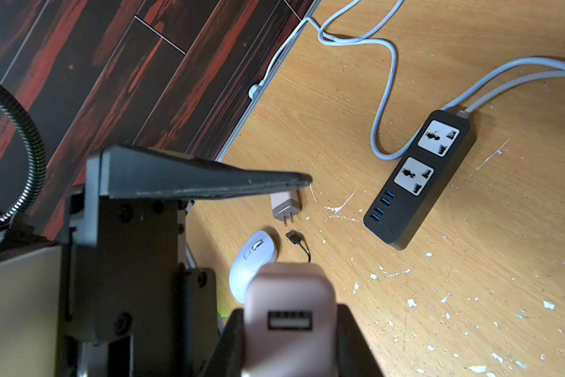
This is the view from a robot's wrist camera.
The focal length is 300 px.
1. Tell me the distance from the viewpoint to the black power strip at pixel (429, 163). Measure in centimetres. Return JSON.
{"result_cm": 34.4}
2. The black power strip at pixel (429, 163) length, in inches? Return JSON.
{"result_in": 6.2}
